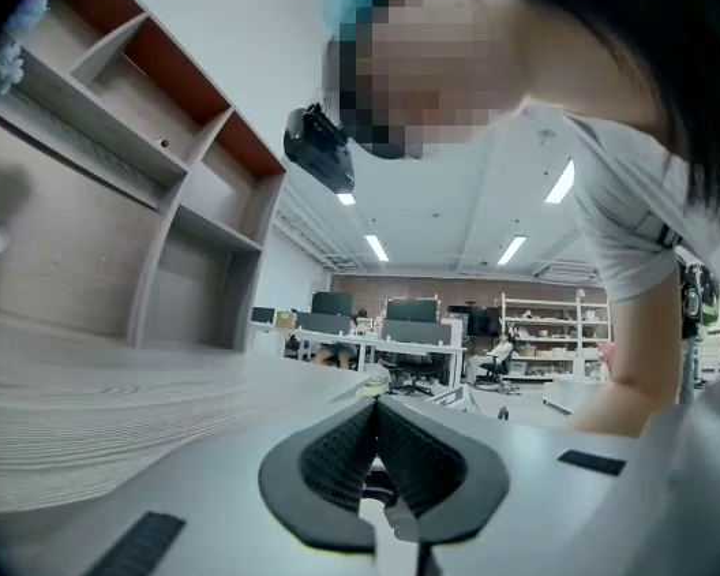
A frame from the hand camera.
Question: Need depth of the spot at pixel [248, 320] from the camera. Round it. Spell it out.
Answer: fifty-two centimetres

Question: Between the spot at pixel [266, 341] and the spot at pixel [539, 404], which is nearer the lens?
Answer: the spot at pixel [539, 404]

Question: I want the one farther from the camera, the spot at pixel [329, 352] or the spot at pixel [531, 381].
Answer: the spot at pixel [531, 381]

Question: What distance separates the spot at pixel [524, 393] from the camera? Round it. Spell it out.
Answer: two hundred seventy-two centimetres

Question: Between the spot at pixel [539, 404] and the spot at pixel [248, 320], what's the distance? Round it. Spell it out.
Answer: three hundred seventy-two centimetres

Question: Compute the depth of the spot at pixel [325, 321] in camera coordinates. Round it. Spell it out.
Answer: two hundred seventy-six centimetres

